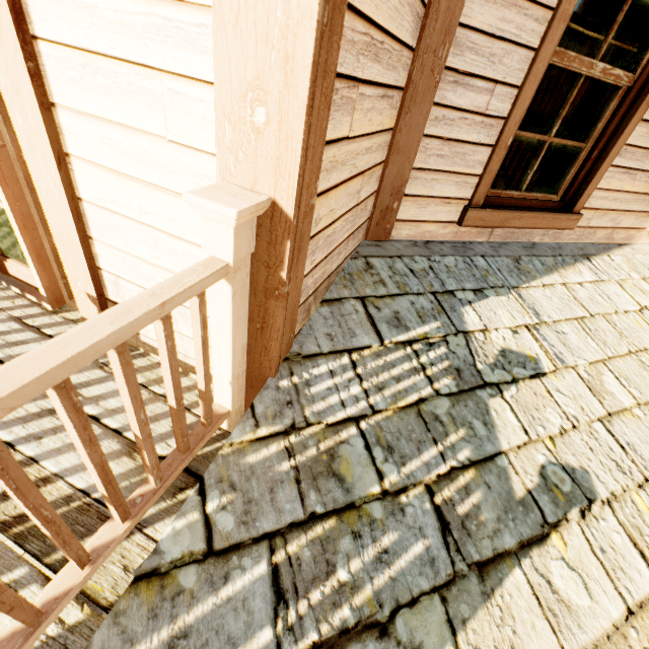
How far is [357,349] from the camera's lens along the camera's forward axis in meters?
1.59

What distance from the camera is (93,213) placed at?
134 centimetres

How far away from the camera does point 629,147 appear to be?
249cm

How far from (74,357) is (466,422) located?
150 centimetres

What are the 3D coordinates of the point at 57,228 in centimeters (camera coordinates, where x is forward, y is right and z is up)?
(143, -117, 42)

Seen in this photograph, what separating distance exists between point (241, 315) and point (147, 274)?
0.58 metres

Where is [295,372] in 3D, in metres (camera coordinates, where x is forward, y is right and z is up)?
(1.42, -0.13, -0.21)

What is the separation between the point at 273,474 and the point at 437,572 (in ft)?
2.15

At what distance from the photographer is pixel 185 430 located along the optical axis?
1130 millimetres

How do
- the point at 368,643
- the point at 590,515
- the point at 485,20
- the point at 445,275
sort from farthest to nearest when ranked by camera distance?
the point at 445,275 → the point at 485,20 → the point at 590,515 → the point at 368,643

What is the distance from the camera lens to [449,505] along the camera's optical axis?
126 centimetres

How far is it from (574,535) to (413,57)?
225 centimetres

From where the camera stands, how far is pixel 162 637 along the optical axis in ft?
2.81

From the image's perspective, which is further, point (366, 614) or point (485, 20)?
point (485, 20)

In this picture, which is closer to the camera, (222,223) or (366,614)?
(222,223)

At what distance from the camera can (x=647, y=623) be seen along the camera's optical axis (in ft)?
3.96

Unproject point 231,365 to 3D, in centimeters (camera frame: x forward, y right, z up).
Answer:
(122, -35, -15)

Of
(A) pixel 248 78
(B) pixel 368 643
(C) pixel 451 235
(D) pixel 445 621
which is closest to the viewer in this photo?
(A) pixel 248 78

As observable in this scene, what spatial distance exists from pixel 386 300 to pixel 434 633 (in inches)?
54.5

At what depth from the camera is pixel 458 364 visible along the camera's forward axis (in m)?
1.71

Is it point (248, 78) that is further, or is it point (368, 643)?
point (368, 643)

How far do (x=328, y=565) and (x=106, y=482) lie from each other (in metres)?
0.71

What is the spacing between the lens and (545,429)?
1.61m
